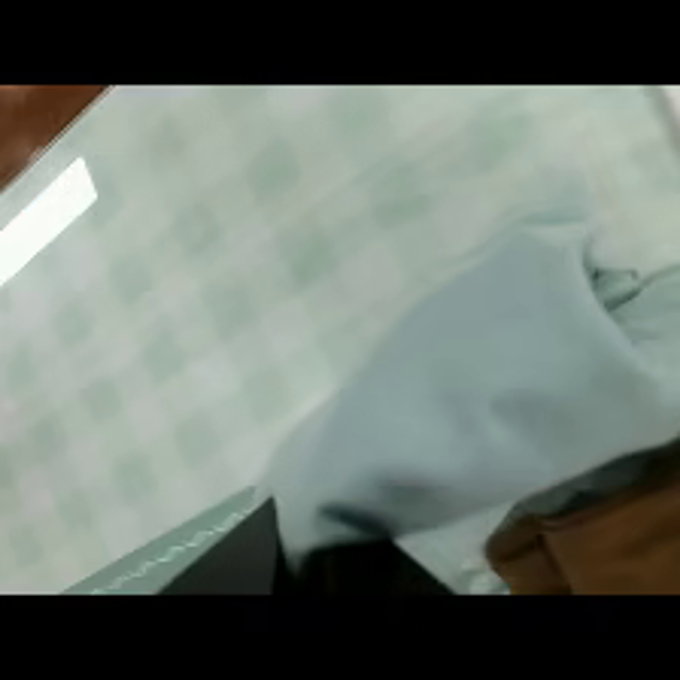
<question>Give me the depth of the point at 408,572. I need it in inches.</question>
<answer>Approx. 5.6 in.</answer>
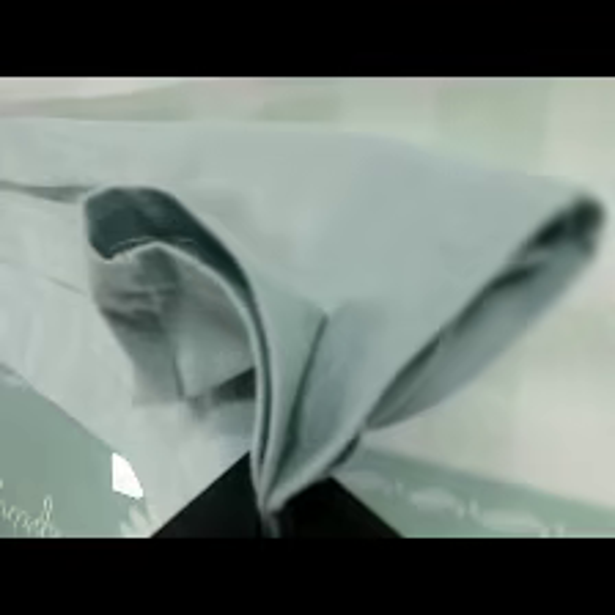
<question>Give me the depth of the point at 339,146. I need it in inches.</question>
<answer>Approx. 10.0 in.</answer>
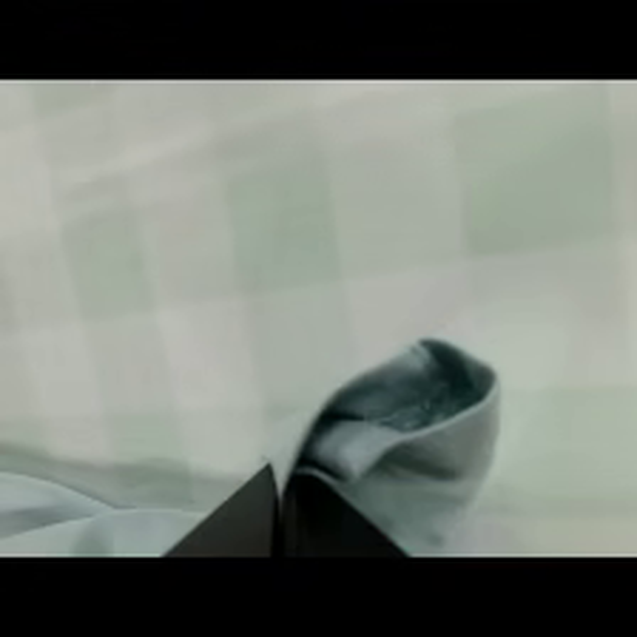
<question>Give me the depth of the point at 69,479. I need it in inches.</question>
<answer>Approx. 12.1 in.</answer>
